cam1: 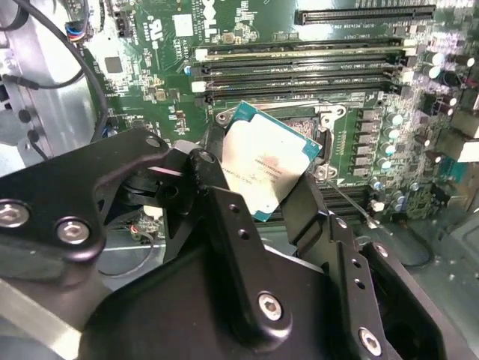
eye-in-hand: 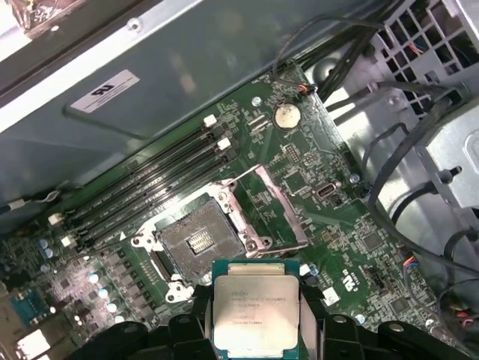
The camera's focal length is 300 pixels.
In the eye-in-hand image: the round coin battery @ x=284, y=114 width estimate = 2.3 centimetres
